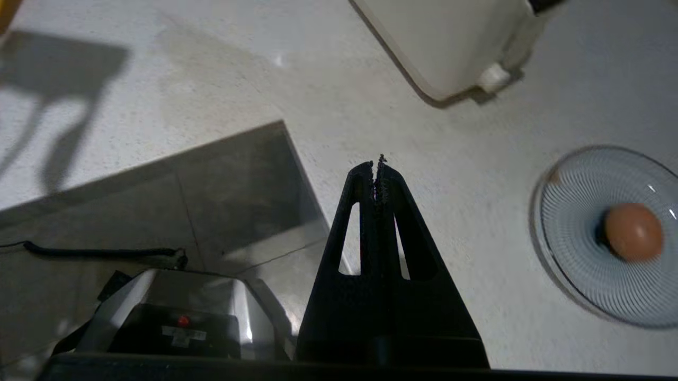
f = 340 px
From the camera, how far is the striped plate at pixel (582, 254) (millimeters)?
Roughly 329 millimeters.
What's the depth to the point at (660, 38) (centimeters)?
That's 41.3 centimeters.
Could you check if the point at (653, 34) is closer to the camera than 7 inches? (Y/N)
N
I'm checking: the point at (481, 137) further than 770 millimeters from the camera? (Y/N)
N
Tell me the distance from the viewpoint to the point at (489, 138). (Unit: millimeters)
369 millimeters.
